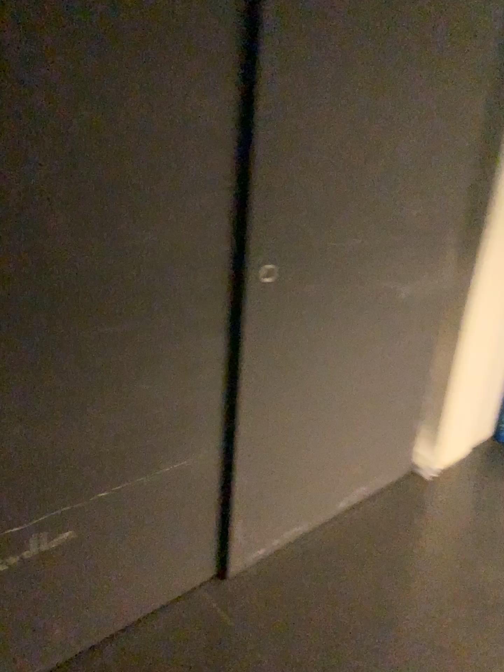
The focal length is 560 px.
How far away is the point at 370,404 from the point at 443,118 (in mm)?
1071

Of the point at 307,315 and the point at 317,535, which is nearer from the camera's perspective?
the point at 307,315

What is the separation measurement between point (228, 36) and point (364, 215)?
727mm

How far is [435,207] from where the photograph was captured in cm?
207

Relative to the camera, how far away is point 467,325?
2.43 m

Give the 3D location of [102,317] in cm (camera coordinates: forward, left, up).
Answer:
(131, 35, 3)

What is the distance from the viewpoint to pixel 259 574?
190cm

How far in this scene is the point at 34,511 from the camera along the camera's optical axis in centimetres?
135

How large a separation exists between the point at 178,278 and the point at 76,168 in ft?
1.27

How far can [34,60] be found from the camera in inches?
40.4

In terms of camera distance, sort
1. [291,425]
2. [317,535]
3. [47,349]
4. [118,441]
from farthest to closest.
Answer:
[317,535]
[291,425]
[118,441]
[47,349]

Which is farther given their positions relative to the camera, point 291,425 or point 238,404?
point 291,425

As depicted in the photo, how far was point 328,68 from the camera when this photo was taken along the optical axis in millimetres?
1472

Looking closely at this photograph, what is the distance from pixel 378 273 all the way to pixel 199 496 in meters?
0.96

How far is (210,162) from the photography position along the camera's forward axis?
1.37m

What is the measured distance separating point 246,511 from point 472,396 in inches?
52.2

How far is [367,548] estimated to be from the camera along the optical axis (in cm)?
204

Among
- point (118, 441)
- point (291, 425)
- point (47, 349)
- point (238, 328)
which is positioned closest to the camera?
point (47, 349)

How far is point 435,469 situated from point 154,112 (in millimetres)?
2029

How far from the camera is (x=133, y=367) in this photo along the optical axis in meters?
1.42

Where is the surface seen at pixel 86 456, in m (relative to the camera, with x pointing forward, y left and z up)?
(1.41, 0.41, -0.32)

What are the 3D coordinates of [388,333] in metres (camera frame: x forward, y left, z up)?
(2.12, -0.52, -0.02)

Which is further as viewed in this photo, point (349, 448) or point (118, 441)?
point (349, 448)
